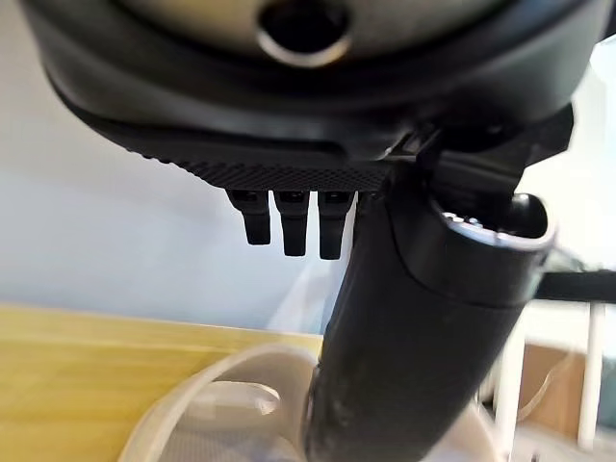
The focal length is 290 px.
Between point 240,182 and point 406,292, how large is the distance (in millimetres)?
54

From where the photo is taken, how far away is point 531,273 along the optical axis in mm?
62

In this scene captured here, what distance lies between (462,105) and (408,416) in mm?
76

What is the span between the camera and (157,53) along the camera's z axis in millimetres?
47

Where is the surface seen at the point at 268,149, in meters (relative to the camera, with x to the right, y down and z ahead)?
(-0.011, -0.019, 0.062)

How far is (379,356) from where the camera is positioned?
0.239 ft

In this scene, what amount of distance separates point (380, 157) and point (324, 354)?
0.197 feet

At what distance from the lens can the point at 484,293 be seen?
59 millimetres

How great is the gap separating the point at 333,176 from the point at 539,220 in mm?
47

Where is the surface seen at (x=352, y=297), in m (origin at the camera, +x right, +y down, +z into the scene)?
(0.008, 0.015, 0.076)

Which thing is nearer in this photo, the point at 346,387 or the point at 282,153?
the point at 282,153

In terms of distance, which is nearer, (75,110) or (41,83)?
(75,110)

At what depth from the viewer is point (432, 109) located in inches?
2.13

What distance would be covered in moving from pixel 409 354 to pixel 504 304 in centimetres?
2.3

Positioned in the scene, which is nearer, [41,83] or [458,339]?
[458,339]

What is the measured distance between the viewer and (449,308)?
62 millimetres

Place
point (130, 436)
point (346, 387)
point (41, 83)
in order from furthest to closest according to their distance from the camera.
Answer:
1. point (41, 83)
2. point (130, 436)
3. point (346, 387)

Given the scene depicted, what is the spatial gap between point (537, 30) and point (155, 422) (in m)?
0.181

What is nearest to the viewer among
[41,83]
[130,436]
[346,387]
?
[346,387]

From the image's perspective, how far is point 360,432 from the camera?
0.090m

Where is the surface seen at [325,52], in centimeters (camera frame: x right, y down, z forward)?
(0.1, -3.1, 4.8)

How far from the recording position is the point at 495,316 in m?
0.062

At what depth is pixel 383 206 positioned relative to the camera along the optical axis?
0.212 ft
